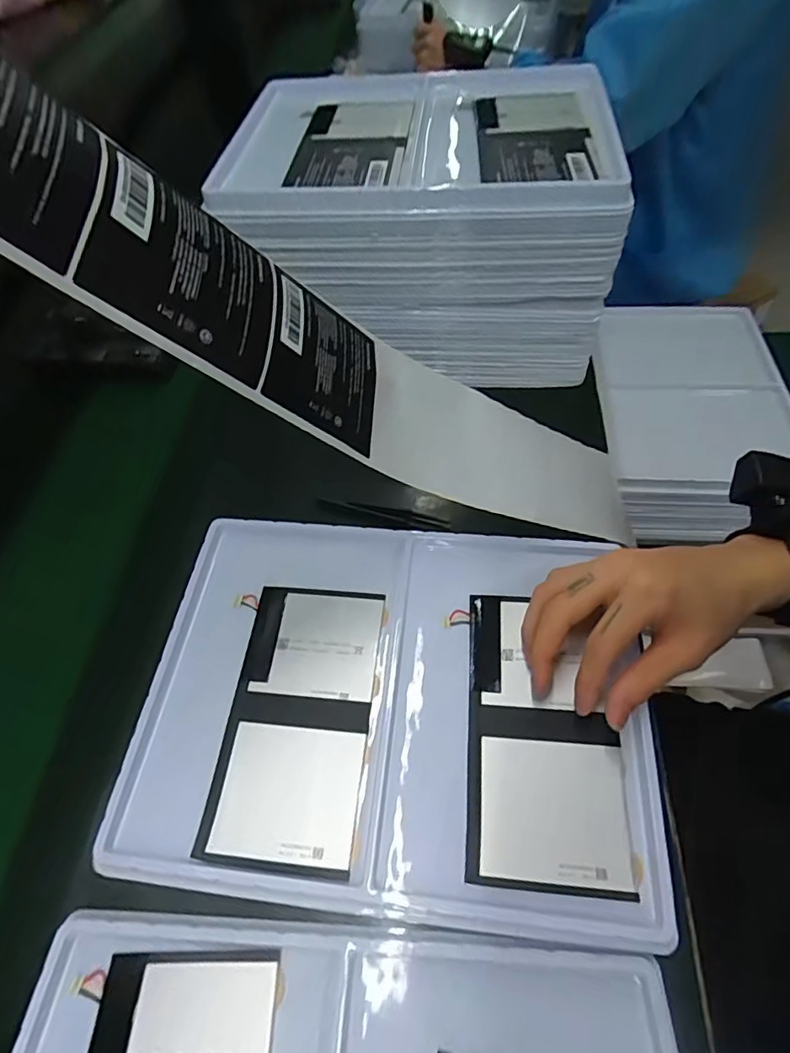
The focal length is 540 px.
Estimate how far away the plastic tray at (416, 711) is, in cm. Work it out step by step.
Edge pixels: (92, 848), (668, 848)
True span ≈ 38.6 cm
Span in pixels = 668 − 92 = 576 px
Depth = focal length × true span / span in pixels = 540 × 38.6 / 576 = 36.2 cm
